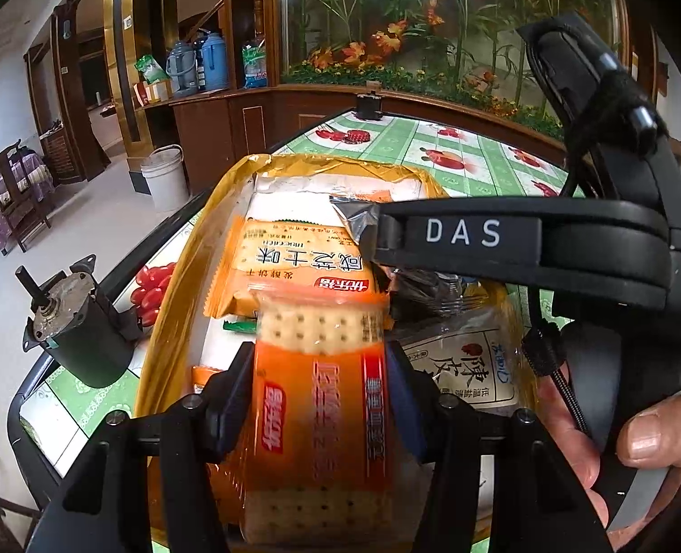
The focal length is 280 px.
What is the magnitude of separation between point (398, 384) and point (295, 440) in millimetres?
42

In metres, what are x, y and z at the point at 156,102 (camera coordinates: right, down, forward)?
(-1.110, -1.082, 1.177)

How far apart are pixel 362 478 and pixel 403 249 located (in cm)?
8.2

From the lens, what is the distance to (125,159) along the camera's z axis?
238.9 cm

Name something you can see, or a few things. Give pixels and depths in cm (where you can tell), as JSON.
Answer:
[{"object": "yellow-rimmed tray", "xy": [172, 304], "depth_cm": 11.9}, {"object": "dark motor", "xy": [73, 327]}, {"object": "orange cracker pack", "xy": [320, 412], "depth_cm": 9.3}, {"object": "white bucket", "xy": [165, 178], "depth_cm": 142.8}, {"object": "orange biscuit pack", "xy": [298, 268], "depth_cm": 14.7}, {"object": "white label", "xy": [464, 367]}]

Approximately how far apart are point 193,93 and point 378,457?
173.2cm

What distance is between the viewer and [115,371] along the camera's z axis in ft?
0.397

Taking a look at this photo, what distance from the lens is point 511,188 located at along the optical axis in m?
0.346

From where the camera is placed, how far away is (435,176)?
1.121 ft

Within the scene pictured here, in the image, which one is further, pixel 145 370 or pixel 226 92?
pixel 226 92

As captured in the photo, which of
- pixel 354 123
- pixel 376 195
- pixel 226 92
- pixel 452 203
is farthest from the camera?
pixel 226 92

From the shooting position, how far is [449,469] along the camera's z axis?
50 mm

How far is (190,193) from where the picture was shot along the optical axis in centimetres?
164.9

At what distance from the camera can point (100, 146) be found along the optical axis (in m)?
2.147

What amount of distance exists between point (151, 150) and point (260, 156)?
1.941m

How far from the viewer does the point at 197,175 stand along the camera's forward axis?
1.458 meters

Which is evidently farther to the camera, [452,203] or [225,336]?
[225,336]

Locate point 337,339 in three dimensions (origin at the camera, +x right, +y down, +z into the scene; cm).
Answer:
(-0.1, 2.6, 11.2)
